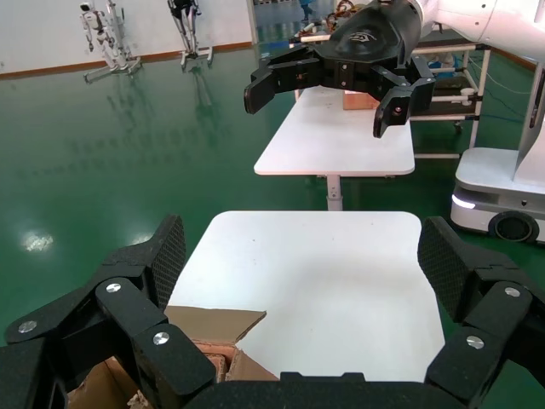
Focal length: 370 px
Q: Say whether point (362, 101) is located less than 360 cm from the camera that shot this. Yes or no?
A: Yes.
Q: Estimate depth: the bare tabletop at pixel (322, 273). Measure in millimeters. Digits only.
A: 808
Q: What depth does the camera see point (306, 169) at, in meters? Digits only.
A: 1.137
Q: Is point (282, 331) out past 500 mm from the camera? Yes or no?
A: Yes.
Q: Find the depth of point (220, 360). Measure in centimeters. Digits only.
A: 36.0
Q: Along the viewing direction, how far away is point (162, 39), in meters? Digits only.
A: 4.379
